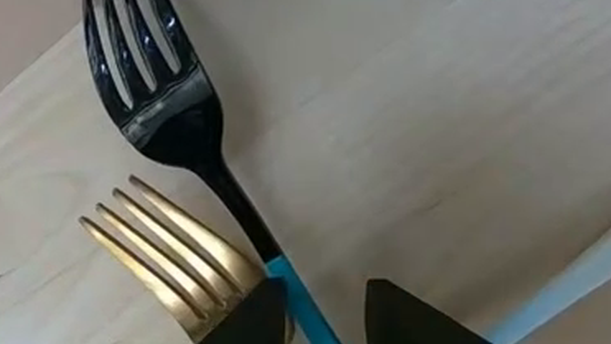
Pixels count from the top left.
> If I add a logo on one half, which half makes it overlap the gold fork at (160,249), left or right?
left
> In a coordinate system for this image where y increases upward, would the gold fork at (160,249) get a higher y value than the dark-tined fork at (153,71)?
no
